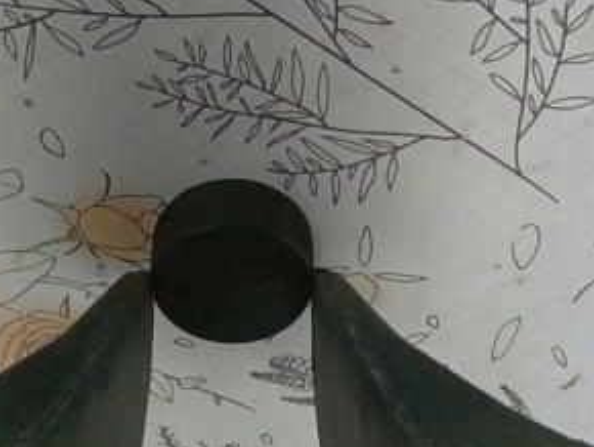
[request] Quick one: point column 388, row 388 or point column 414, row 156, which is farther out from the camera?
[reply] Between point column 388, row 388 and point column 414, row 156, the one that lies farther from the camera is point column 414, row 156.
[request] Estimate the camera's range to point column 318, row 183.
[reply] The estimated depth of point column 318, row 183 from the camera is 145 mm.
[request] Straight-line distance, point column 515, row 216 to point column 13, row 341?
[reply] In the real scene, point column 515, row 216 and point column 13, row 341 are separated by 104 mm, point to point.
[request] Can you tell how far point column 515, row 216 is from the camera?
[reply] In camera coordinates, point column 515, row 216 has a depth of 152 mm.
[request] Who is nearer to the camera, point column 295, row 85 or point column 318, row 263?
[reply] For point column 295, row 85 versus point column 318, row 263, closer to the camera is point column 295, row 85.
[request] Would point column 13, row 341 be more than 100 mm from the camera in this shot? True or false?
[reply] true
